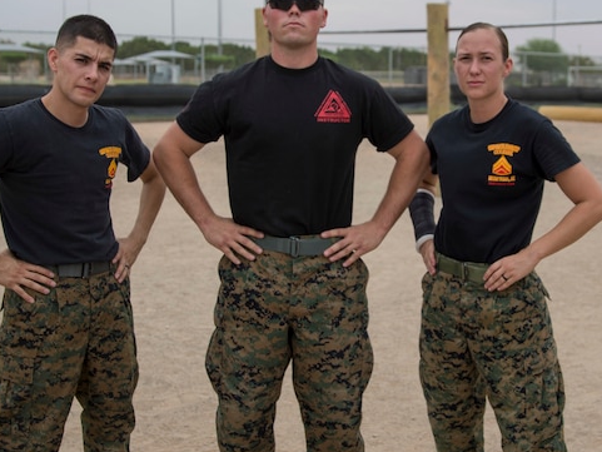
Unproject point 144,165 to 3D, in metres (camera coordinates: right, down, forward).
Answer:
(-0.48, -0.19, 3.22)

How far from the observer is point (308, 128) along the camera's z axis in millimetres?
2906

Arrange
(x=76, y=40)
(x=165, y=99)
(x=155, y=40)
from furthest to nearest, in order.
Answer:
(x=155, y=40), (x=165, y=99), (x=76, y=40)

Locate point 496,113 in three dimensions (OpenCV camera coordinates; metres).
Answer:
(0.56, -0.33, 2.93)

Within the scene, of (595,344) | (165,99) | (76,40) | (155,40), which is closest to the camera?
(76,40)

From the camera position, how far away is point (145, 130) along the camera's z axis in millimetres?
18111

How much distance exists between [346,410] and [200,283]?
13.2ft

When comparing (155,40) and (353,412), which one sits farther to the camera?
(155,40)

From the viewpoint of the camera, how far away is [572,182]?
2.86 metres

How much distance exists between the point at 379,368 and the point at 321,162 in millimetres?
2385

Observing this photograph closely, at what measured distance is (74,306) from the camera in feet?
9.47

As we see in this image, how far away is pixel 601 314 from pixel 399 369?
64.4 inches

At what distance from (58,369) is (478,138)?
1341 millimetres

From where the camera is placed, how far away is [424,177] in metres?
3.16

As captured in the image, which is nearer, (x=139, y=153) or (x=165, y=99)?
(x=139, y=153)

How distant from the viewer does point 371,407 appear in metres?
4.54

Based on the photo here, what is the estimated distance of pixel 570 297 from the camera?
6461 mm

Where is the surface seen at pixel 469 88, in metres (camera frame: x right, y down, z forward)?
(0.48, -0.39, 2.89)

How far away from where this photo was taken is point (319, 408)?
3025 millimetres

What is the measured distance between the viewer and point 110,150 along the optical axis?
9.78 feet

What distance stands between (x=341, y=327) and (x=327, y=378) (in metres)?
0.16

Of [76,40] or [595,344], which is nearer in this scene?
[76,40]

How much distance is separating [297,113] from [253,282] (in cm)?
49
